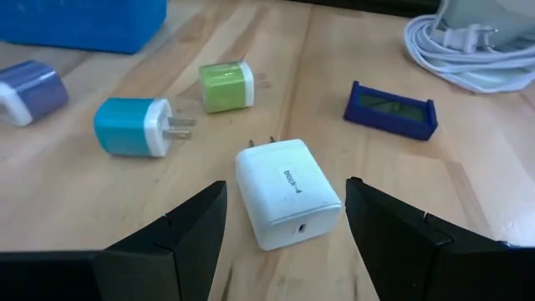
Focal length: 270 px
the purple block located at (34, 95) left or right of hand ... left
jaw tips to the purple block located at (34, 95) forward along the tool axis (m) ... 0.075
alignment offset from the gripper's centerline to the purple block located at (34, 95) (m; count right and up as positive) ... [-0.156, 0.027]
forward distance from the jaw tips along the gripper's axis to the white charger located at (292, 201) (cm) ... 0.6
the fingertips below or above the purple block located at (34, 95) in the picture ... below
